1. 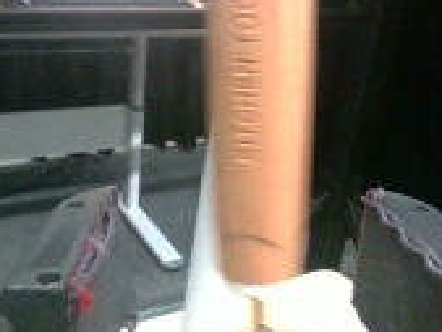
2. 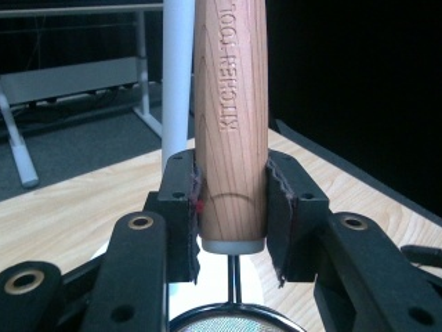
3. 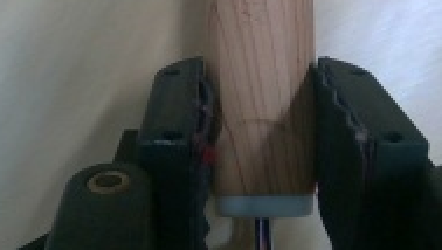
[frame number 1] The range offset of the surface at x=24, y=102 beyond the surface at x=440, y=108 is 2.0 feet.
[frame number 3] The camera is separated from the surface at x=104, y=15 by 0.4 feet.
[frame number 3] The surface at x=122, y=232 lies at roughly 0.2 feet from the camera.
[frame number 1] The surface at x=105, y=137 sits 5.7 feet from the camera.
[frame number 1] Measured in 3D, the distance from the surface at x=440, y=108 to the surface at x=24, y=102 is 4.0 feet.
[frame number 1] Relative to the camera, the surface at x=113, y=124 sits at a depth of 5.7 feet.
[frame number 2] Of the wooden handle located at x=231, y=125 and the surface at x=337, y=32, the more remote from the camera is the surface at x=337, y=32.
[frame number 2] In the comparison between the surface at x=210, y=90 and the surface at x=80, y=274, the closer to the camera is the surface at x=80, y=274.
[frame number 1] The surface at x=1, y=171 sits 6.7 feet from the camera.
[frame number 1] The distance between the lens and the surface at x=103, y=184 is 6.7 feet.
